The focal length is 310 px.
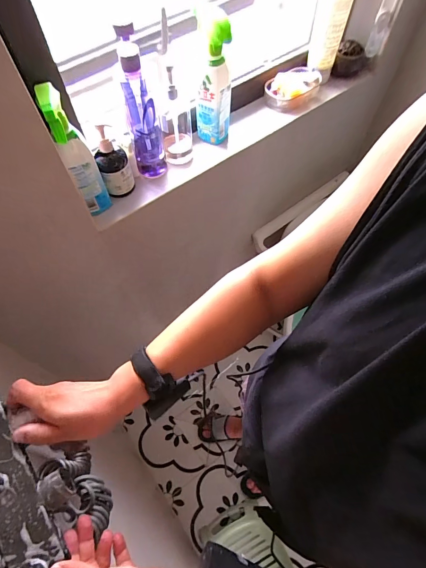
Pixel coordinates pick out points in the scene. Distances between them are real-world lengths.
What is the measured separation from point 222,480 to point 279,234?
1022 mm

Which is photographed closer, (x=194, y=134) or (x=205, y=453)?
(x=194, y=134)

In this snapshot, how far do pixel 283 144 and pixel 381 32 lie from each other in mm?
332

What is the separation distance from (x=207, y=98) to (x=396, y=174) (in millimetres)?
585

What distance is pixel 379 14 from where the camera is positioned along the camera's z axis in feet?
2.702

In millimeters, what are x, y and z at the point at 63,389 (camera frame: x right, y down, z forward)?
(-186, 131, 368)

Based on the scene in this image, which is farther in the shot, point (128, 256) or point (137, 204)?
point (128, 256)

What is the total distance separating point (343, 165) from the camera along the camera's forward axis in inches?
43.91

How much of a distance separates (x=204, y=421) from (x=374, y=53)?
135.3cm

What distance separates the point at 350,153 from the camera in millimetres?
1088

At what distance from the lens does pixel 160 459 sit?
1271 mm

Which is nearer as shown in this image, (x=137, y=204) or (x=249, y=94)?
(x=137, y=204)

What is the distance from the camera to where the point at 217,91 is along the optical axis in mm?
693

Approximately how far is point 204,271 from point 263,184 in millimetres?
343

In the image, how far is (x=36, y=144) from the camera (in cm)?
48.0

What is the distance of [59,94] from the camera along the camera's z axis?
531 mm

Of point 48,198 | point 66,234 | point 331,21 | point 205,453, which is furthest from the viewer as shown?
point 205,453

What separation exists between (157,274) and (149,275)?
36mm

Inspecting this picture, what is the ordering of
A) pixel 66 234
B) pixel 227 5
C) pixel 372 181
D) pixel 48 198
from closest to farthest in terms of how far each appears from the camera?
pixel 372 181 → pixel 48 198 → pixel 66 234 → pixel 227 5

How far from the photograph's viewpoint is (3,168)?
489 millimetres

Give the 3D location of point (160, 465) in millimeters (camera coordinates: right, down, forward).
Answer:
(-227, 787, 1261)

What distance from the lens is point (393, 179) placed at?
23.5 cm

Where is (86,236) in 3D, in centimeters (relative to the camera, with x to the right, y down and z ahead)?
(-27.6, -9.7, 68.5)
